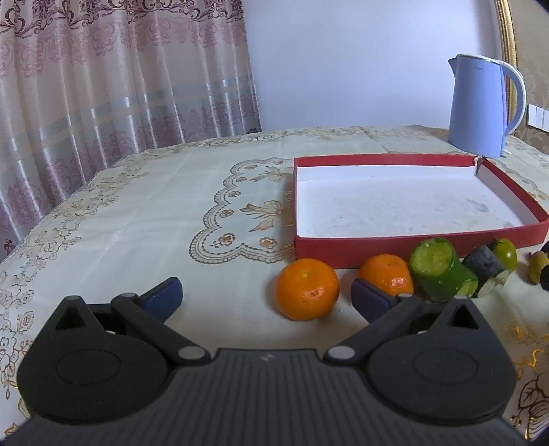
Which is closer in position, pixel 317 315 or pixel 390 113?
pixel 317 315

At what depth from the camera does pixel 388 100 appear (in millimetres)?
1003

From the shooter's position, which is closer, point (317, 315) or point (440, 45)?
point (317, 315)

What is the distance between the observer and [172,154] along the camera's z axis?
0.586 meters

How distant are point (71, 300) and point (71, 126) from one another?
0.774 m

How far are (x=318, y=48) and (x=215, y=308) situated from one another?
4.052 feet

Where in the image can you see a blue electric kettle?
[480,106]

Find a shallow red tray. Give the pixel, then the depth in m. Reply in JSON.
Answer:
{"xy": [377, 244], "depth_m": 0.186}

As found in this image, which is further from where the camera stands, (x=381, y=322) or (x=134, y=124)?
(x=134, y=124)

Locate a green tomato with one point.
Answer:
(506,253)

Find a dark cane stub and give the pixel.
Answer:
(487,270)

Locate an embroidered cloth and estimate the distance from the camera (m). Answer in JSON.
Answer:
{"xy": [137, 219], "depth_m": 0.329}

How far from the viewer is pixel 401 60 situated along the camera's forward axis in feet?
2.827

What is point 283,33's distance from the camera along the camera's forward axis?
1029mm

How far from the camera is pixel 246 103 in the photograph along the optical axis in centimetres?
131.0

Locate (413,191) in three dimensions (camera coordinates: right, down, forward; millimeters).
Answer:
(195, -35, 301)

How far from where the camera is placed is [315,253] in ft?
0.653

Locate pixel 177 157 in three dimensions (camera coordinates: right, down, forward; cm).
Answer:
(-20.7, -13.9, 55.6)

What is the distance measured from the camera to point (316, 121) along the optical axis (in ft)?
4.020

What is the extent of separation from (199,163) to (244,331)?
1.313 feet

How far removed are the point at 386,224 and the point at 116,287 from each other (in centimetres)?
28.3

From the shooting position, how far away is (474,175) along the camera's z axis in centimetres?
31.7
